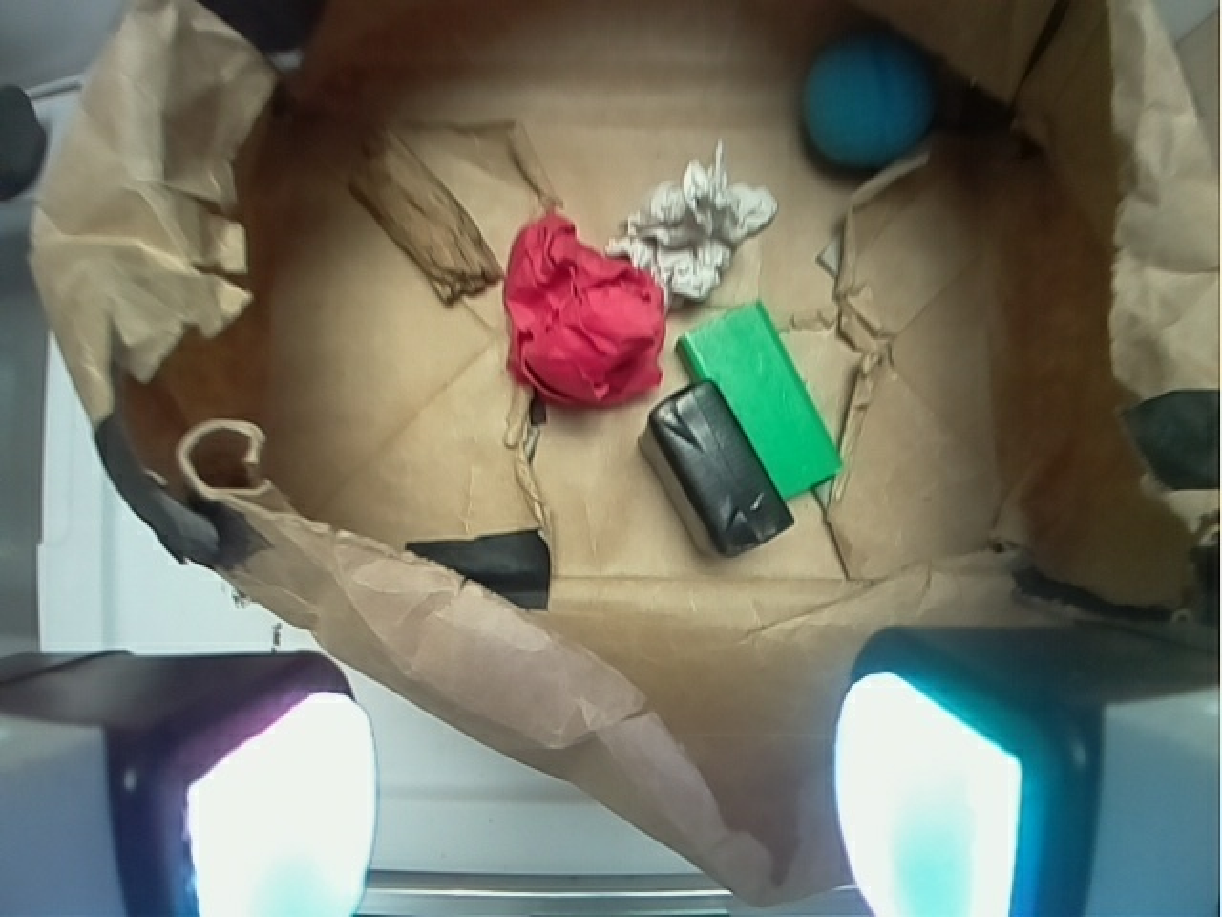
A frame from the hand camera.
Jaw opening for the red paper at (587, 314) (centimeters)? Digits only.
4.5
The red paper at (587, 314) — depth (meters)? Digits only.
0.157
